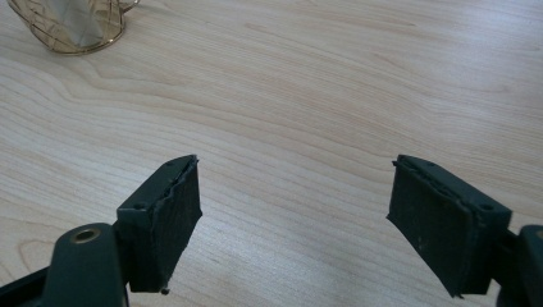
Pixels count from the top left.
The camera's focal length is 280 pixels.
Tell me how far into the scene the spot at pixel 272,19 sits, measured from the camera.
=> 25.6 centimetres
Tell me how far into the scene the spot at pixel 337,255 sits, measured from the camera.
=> 13.7 centimetres
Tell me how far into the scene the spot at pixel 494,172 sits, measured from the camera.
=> 16.2 centimetres
